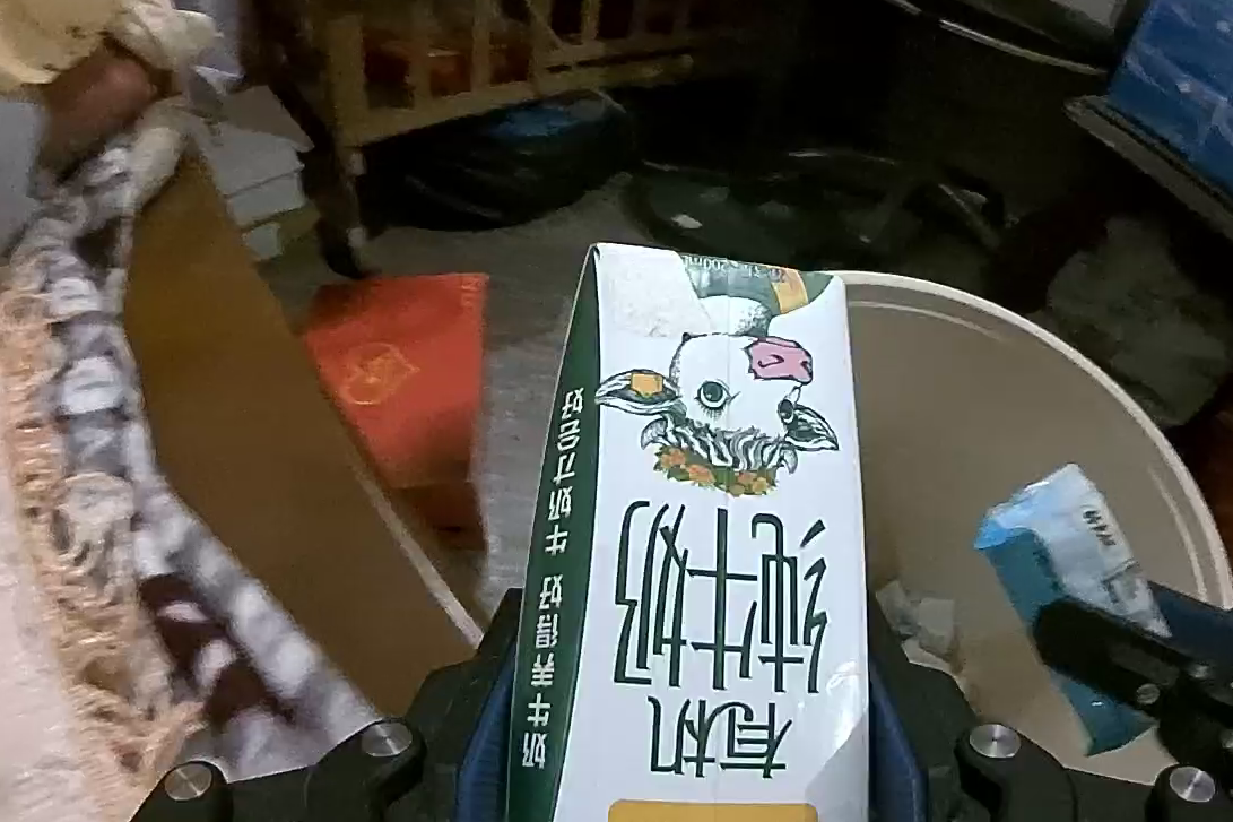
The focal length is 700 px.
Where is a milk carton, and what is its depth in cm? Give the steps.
Pixel: (711, 609)
Endpoints: (522, 622), (868, 627)
Apparent size = √((868 − 522)² + (627 − 622)²) = 346 px
True size ≈ 4.8 cm
Depth = focal length × true size ÷ apparent size = 700 × 4.8 ÷ 346 = 9.7 cm
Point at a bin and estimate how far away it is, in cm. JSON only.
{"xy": [1188, 501], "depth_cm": 25.3}
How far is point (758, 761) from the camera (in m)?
0.08
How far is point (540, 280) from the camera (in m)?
0.97
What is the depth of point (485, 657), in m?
0.10
